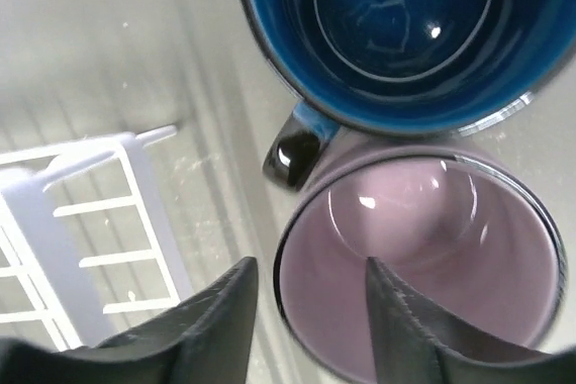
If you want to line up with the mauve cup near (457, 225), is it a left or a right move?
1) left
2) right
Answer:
2) right
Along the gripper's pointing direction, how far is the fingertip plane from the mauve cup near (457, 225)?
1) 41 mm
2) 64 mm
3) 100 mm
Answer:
1) 41 mm
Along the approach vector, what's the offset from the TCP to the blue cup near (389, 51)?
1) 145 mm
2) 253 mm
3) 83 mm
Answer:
3) 83 mm
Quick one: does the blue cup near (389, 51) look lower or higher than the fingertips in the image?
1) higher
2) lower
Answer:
1) higher
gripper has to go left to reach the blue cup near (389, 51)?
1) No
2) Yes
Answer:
1) No
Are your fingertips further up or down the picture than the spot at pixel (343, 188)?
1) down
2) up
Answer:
1) down
